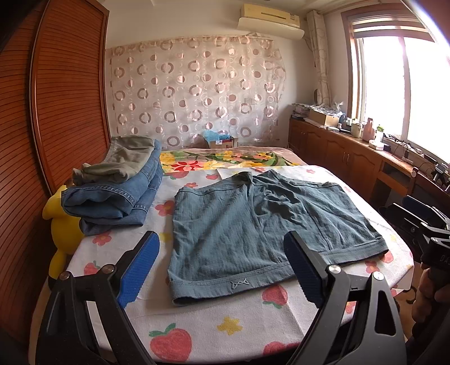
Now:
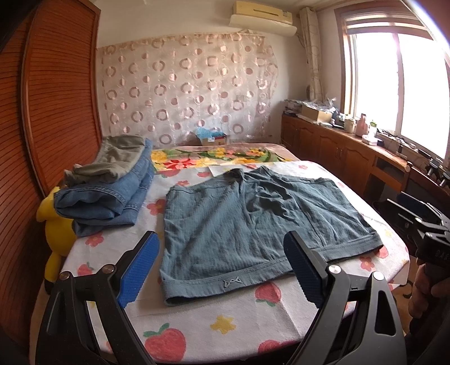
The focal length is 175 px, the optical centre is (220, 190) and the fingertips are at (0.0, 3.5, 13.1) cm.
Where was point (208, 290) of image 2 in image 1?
[216, 291]
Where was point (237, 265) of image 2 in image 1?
[245, 267]
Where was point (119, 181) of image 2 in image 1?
[128, 181]
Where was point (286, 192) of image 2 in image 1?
[294, 196]
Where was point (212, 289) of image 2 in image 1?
[220, 291]
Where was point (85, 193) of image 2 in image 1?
[94, 192]
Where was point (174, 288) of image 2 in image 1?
[182, 288]
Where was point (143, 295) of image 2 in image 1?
[150, 295]
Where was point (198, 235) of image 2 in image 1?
[207, 236]
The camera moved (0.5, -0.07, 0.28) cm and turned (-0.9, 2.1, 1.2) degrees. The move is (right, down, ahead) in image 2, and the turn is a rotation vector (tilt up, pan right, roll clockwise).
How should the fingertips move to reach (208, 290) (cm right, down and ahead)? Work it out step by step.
Same point in image 1: (216, 291)
Lens distortion: too large to triangulate
Depth by eye ~ 18.3 cm
Right of the camera ~ -1.5 cm
Down from the camera ~ 11.9 cm
From the fingertips = (right, down, depth) - fingertips = (-1.5, 11.9, 18.3) - (0.0, 3.5, 13.1) = (-1.5, 8.4, 5.2) cm
If I closed now, would that point be between the fingertips? no
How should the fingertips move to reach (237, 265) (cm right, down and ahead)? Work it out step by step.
Same point in image 1: (245, 267)
Lens distortion: small
Corrected for the turn = (245, 267) rotated by (0.9, -2.1, -1.2) degrees = (240, 263)
Disparity in x = 240 - 237 = 3 px, too small to triangulate
Depth by eye ~ 21.5 cm
Right of the camera ~ 2.3 cm
Down from the camera ~ 10.0 cm
From the fingertips = (right, down, depth) - fingertips = (2.3, 10.0, 21.5) - (0.0, 3.5, 13.1) = (2.3, 6.5, 8.4) cm
If I closed now, would that point be between the fingertips? no
